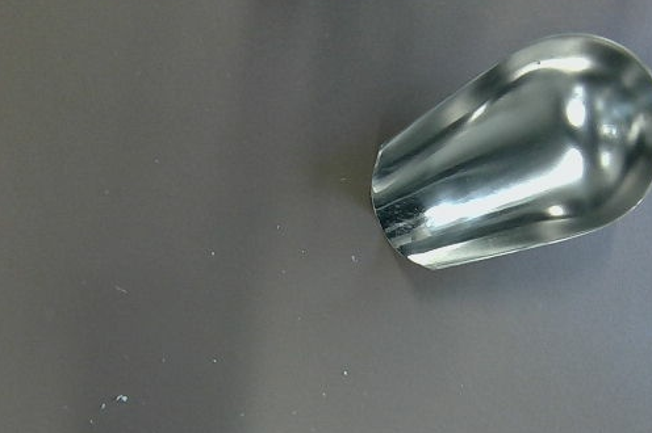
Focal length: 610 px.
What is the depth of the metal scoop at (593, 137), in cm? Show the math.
Real size: about 9.4 cm
Edge pixels: (548, 39), (627, 211)
Size in the image = sqrt((627 - 548)^2 + (211 - 39)^2) = 189 px
Distance from the camera = focal length * real size / size in the image = 610 * 9.4 / 189 = 30.3 cm
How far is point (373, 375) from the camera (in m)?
0.34
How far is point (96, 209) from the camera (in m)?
0.32
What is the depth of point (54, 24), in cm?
31.7
